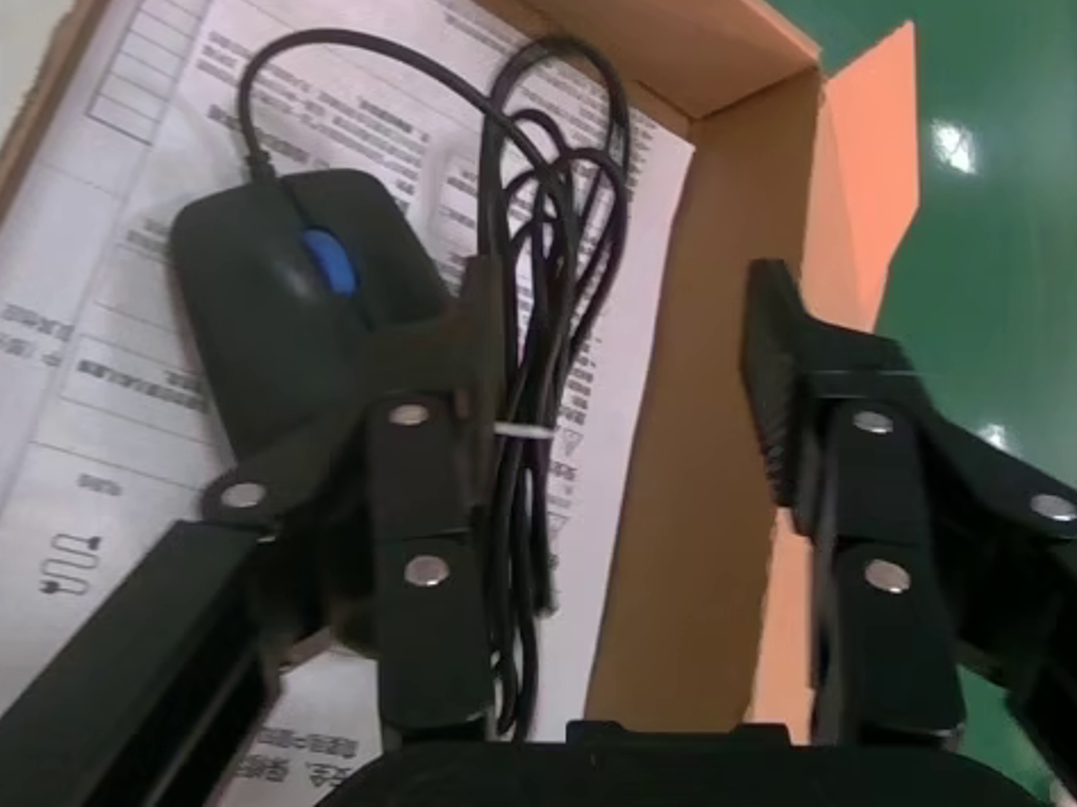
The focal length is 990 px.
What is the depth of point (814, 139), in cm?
26.7
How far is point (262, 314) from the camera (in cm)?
19.6
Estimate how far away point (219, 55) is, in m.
0.22
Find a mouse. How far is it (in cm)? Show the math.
Pixel: (301, 262)
Edges: (194, 343), (415, 232)
Size in the image = √((415 − 194)² + (343 − 232)²) = 247 px
True size ≈ 5.3 cm
Depth = focal length × true size / size in the image = 990 × 5.3 / 247 = 21.2 cm
